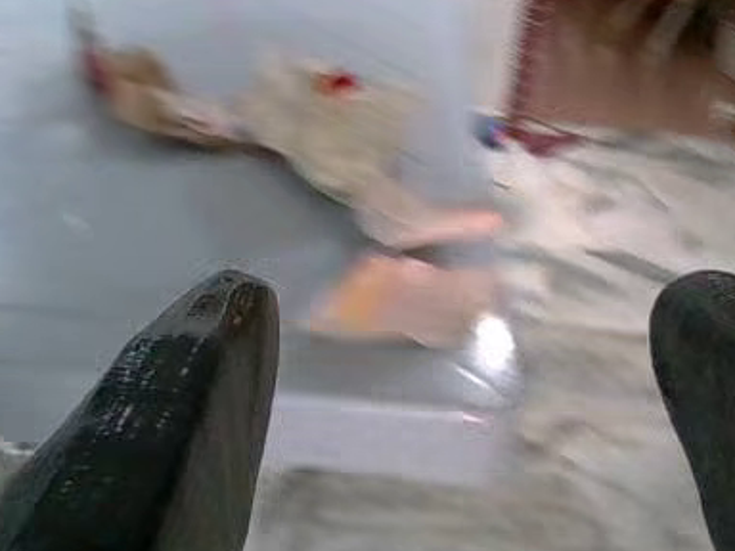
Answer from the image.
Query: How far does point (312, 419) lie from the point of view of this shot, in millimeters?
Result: 299 millimeters
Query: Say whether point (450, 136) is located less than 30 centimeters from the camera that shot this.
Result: no
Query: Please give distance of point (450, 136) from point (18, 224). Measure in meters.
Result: 0.278 meters
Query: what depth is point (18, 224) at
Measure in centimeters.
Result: 38.9 centimeters
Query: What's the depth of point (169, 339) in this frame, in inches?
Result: 3.1 inches
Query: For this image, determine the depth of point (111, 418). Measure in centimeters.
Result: 6.4 centimeters
